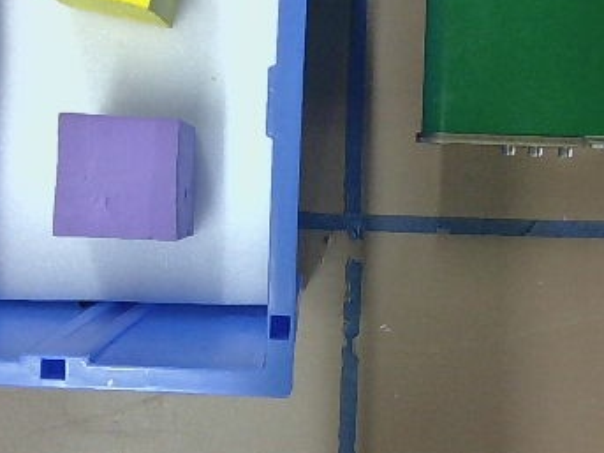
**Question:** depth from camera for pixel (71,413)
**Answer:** Roughly 486 millimetres

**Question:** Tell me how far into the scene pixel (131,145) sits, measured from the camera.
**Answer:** Roughly 385 millimetres

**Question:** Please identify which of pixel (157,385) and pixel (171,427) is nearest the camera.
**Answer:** Pixel (157,385)

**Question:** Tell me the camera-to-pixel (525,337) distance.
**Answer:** Roughly 475 millimetres

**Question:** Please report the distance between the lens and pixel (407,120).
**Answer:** Roughly 468 millimetres

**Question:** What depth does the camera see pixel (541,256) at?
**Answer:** Roughly 472 millimetres

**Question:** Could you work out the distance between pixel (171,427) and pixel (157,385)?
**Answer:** Roughly 153 millimetres

